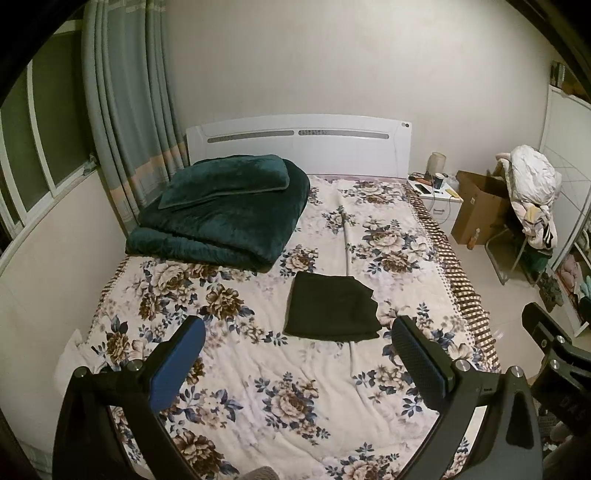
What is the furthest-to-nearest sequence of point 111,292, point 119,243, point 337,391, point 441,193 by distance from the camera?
point 441,193 → point 119,243 → point 111,292 → point 337,391

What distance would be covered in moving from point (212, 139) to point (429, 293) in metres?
1.652

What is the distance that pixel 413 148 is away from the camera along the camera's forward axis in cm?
142.6

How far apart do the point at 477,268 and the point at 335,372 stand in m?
1.588

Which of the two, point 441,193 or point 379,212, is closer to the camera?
point 379,212

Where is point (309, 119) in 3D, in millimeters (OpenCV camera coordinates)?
(92, -892, 1346)

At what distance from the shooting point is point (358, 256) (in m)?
0.892

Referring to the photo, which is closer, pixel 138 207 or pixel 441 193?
pixel 138 207

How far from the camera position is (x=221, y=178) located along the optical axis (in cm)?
97.9

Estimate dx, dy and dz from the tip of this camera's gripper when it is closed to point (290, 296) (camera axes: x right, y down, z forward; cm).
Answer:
(-2.1, 12.6, 63.2)

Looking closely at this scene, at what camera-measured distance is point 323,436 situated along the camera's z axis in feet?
1.373

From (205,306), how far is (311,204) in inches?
30.29

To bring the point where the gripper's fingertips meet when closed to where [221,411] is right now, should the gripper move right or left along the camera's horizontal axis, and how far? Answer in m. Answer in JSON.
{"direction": "left", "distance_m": 0.202}

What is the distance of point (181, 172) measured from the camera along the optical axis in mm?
1055

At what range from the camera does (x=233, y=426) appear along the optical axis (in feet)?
1.439

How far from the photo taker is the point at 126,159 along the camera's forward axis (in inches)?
36.01

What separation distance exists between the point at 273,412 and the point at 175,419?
288 millimetres

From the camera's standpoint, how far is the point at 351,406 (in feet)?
1.558

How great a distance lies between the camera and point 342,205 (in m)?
1.193

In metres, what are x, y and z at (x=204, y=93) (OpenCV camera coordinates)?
(-0.657, -1.118, 1.227)

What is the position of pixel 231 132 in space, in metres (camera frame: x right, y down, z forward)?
(-0.466, -0.850, 1.412)

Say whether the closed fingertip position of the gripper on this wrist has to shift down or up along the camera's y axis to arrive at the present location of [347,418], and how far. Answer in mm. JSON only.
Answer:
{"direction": "down", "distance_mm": 400}

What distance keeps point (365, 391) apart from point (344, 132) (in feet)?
4.890

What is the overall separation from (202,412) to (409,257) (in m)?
0.943

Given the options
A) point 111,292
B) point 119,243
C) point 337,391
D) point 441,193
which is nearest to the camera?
point 337,391

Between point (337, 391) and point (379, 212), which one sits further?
point (379, 212)

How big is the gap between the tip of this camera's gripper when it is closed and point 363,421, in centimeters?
54.0
